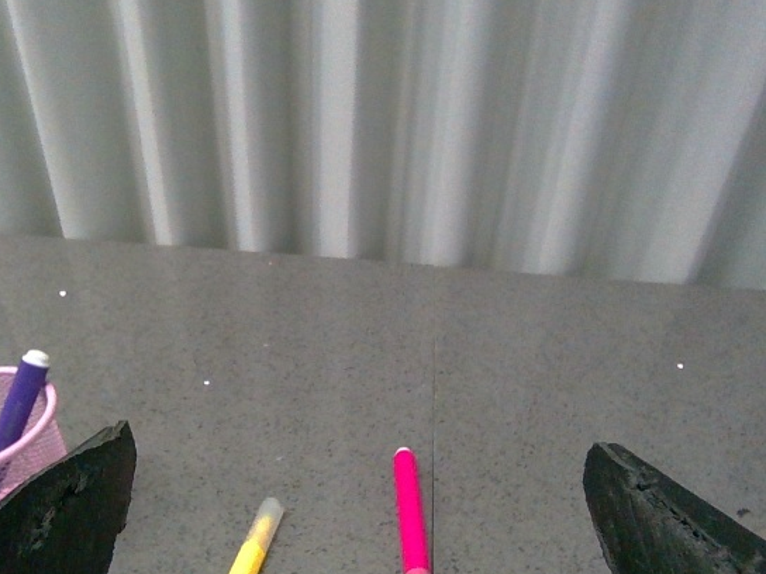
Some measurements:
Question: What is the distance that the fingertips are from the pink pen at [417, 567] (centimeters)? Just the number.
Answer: 25.5

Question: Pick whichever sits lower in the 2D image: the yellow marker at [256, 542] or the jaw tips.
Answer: the yellow marker at [256, 542]

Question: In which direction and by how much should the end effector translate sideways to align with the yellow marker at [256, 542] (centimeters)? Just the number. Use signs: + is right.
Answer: -4.4

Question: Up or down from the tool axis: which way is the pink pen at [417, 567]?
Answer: down

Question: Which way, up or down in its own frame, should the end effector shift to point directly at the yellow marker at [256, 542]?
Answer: down

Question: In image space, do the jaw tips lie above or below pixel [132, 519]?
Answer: above

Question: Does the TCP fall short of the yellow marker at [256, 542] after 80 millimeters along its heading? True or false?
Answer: true

